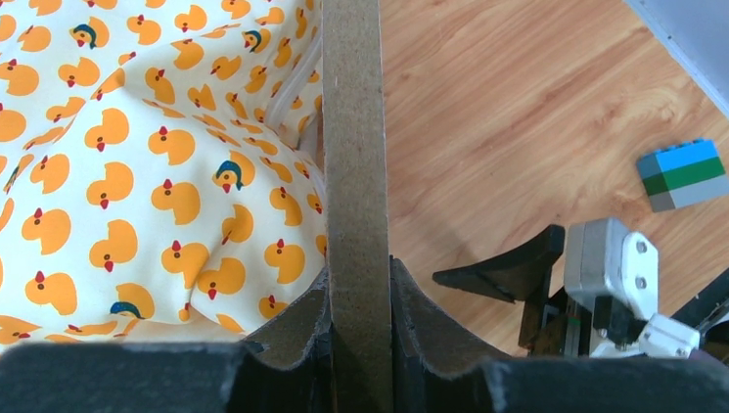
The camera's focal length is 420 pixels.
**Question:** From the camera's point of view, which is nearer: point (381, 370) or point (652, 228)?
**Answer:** point (381, 370)

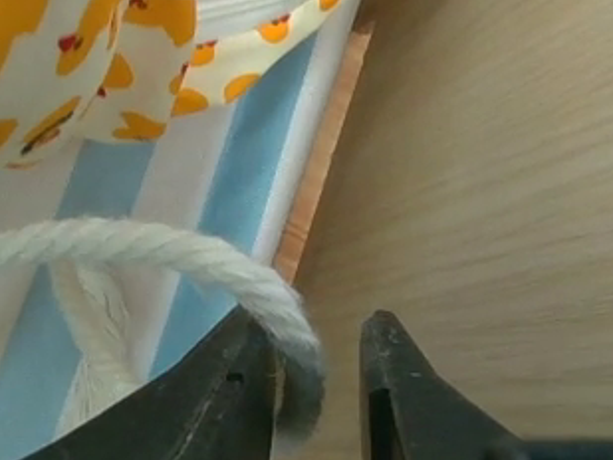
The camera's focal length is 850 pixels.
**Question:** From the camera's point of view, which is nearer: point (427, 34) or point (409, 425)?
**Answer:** point (409, 425)

